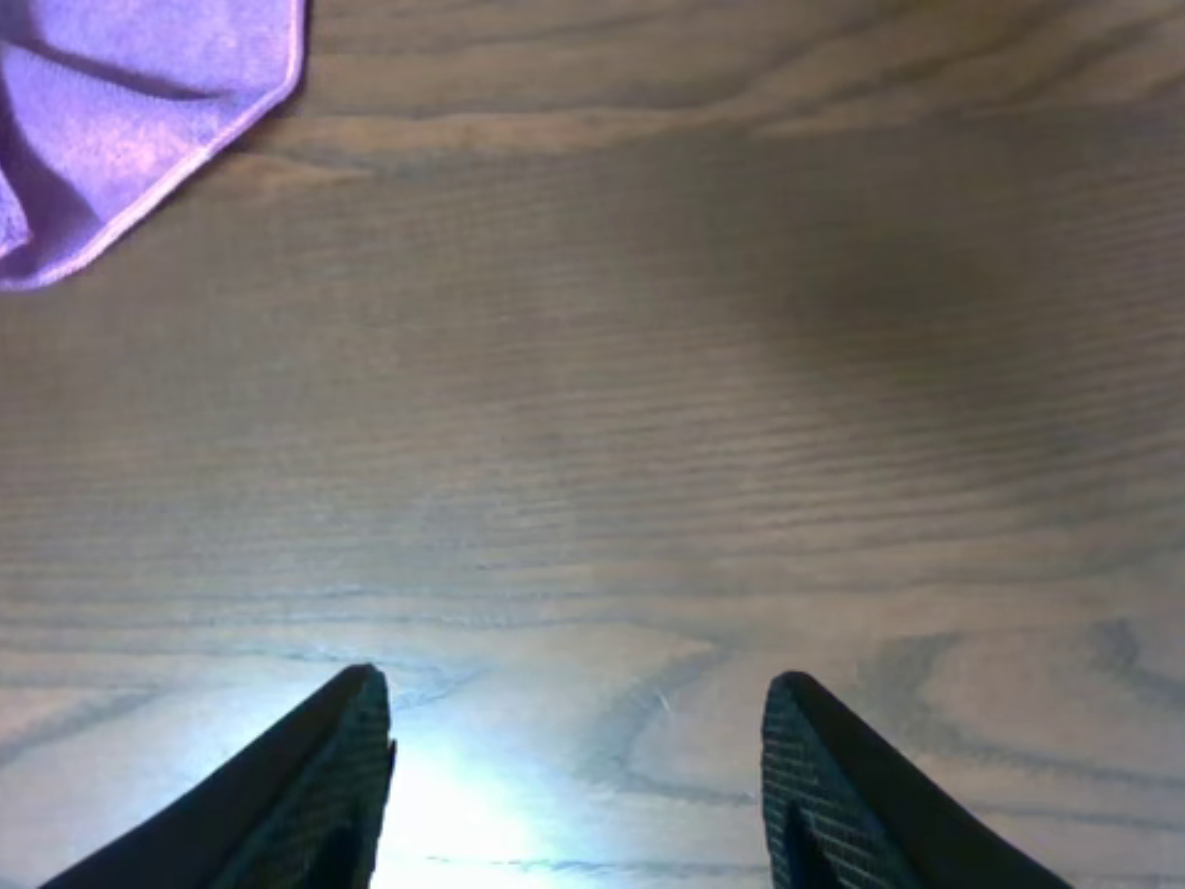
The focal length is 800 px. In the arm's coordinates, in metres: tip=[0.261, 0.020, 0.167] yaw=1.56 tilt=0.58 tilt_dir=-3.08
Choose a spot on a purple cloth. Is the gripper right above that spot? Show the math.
Purple cloth: at (23, 112)
Where the gripper would land: (599, 623)
Offset right in the picture ≈ -0.210 m
Offset up in the picture ≈ 0.180 m
Picture right, in the arm's axes = (cos(yaw), sin(yaw)) = (cos(1.56), sin(1.56)) = (0.011, 1.000)
Picture up, in the arm's axes = (-sin(yaw), cos(yaw)) = (-1.000, 0.011)
Move = offset right × picture right + offset up × picture up = -0.210 × (0.011, 1.000) + 0.180 × (-1.000, 0.011) = (-0.182, -0.208) m
Target = tip + move = (0.261, 0.020) + (-0.182, -0.208) = (0.079, -0.188) m
Length of the move = √((-0.182)² + (-0.208)²) = 0.276 m
Lined up (within 0.02 m)? 0.276 ≥ 0.02, so no
